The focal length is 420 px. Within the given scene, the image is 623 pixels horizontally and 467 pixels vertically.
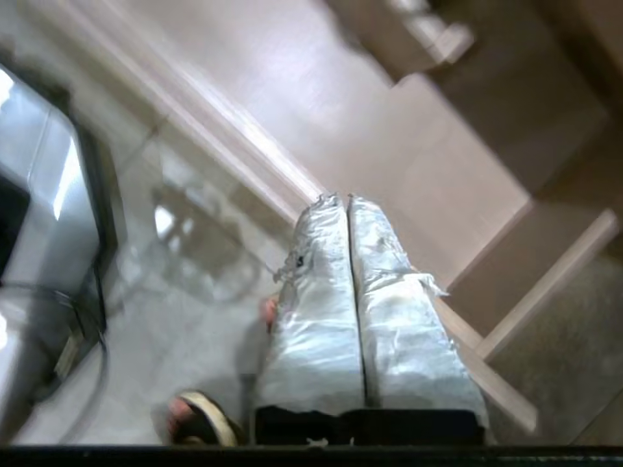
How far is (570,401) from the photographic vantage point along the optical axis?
46.5 centimetres

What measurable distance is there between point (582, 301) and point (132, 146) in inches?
28.21

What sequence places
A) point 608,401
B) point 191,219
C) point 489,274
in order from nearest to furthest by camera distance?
point 608,401 < point 489,274 < point 191,219

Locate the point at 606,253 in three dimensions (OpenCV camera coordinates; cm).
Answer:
(39.5, 2.7, 56.0)

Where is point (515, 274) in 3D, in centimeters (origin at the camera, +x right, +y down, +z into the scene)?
(26.1, 5.2, 53.6)

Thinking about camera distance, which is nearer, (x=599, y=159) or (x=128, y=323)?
(x=599, y=159)

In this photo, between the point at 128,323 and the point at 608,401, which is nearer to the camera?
the point at 608,401

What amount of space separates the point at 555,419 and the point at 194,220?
0.606 metres

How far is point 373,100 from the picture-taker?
1.859ft

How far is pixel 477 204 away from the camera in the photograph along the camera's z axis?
0.597 meters

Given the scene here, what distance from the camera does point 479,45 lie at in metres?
0.544

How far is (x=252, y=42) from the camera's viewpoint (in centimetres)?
55.7

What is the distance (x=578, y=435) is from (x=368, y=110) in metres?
0.450

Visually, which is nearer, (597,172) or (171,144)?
(597,172)

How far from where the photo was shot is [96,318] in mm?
547

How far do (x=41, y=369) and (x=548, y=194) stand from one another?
0.712m

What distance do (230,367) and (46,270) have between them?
415 millimetres

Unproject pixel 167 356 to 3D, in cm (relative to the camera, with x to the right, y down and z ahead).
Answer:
(-27.3, 23.2, 78.8)

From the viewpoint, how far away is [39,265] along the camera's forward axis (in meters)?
0.498

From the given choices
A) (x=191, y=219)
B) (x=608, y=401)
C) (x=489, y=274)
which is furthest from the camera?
(x=191, y=219)

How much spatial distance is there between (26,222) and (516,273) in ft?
1.969

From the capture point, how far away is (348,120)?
1.885 ft

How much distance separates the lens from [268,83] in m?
0.570
